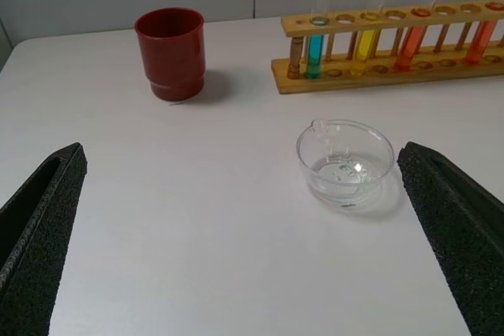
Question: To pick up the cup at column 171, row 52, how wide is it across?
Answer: Approximately 7.4 centimetres.

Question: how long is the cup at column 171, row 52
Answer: Approximately 11.6 centimetres.

